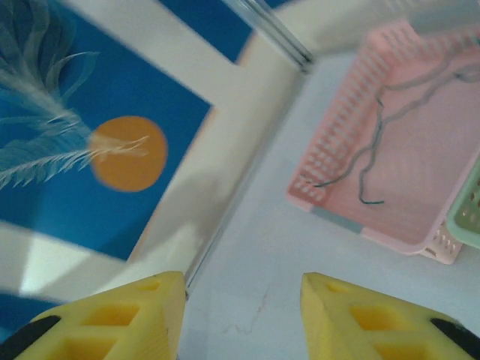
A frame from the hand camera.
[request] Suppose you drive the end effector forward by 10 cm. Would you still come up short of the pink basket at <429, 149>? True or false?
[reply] True.
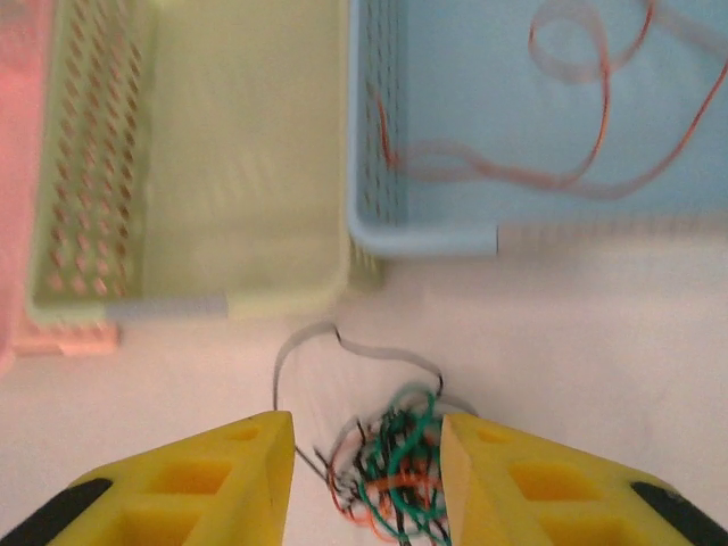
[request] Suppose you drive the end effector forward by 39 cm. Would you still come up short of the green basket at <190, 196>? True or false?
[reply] False.
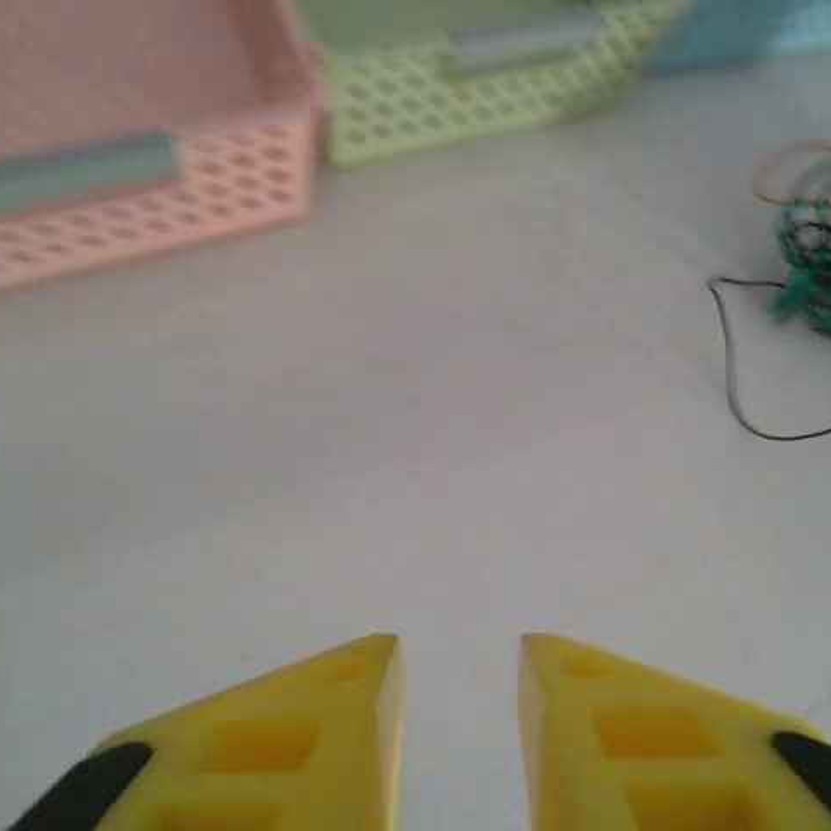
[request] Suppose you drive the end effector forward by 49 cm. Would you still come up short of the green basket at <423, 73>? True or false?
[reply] False.
